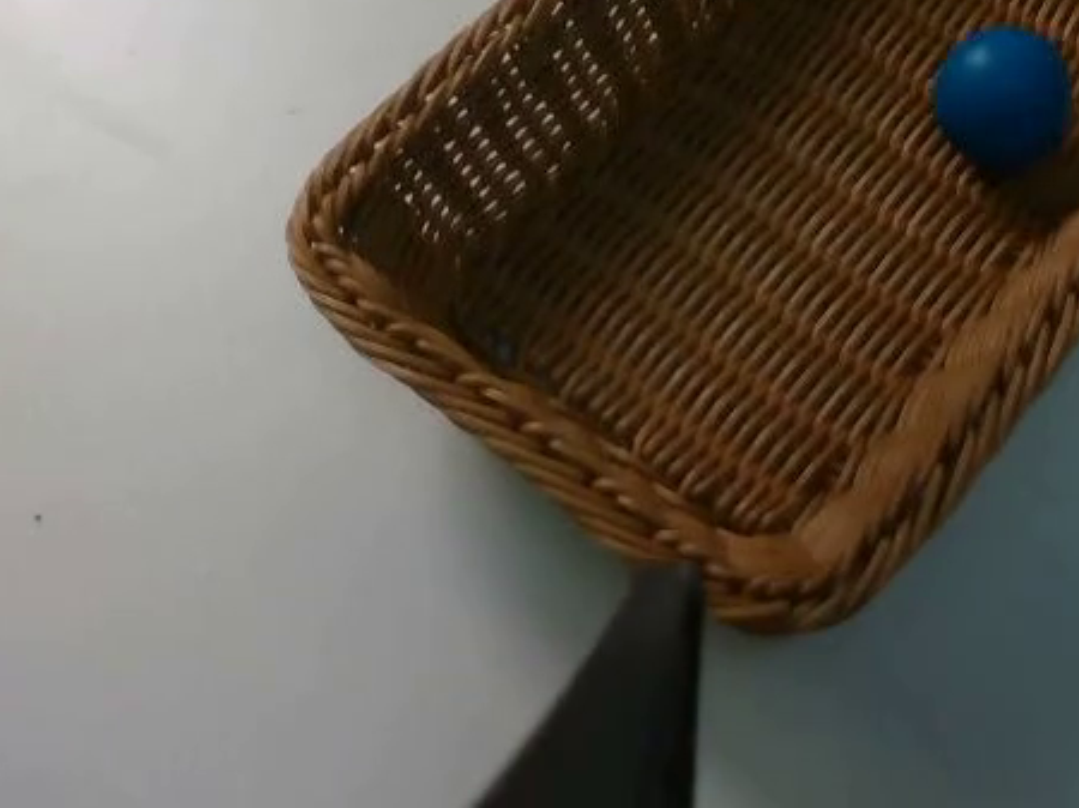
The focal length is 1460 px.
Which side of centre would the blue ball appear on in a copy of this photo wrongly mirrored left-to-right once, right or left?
left
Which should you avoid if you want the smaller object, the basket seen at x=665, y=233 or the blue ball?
the basket
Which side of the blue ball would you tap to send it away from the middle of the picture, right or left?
left
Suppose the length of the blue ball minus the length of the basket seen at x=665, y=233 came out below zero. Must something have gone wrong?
no
